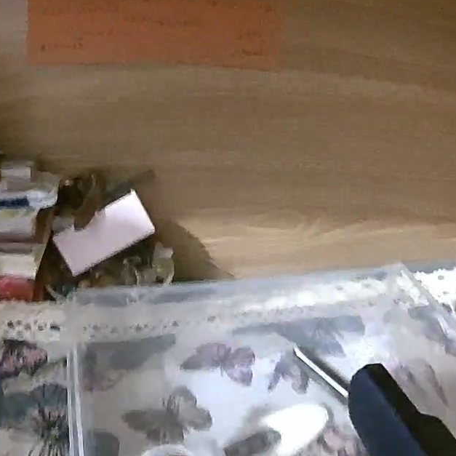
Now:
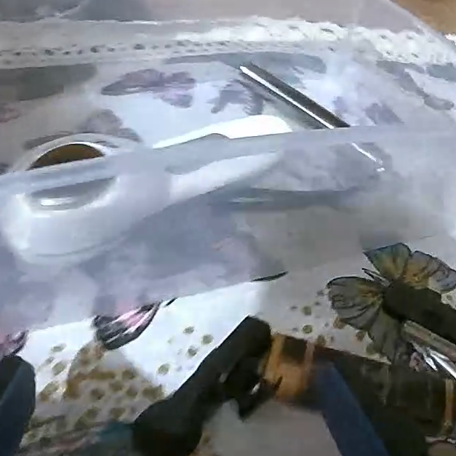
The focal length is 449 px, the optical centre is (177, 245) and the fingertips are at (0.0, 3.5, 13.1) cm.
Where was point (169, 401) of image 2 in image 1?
out of view
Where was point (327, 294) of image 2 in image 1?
out of view
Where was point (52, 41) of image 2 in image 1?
[142, 319]
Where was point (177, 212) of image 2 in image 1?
out of view
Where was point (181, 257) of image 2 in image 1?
out of view
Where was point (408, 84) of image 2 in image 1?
[434, 330]
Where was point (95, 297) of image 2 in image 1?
out of view
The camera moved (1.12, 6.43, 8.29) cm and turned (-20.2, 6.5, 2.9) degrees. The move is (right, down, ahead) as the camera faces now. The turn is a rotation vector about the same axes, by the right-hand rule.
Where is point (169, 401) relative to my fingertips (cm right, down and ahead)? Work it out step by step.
Same point in image 1: out of view, so can't triangulate
Depth: about 13.4 cm
Right of the camera: about -0.3 cm
Down from the camera: about 4.8 cm
Offset = (right, down, depth) - fingertips = (-0.3, 4.8, 13.4) - (0.0, 3.5, 13.1) = (-0.3, 1.3, 0.3) cm
Would closing now pinch that exact spot? maybe
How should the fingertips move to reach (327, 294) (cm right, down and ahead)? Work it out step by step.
Same point in image 1: out of view, so can't triangulate
Depth: about 17.5 cm
Right of the camera: about 6.1 cm
Down from the camera: about 2.0 cm
Offset = (right, down, depth) - fingertips = (6.1, 2.0, 17.5) - (0.0, 3.5, 13.1) = (6.1, -1.5, 4.4) cm
Would closing now pinch that exact spot? no
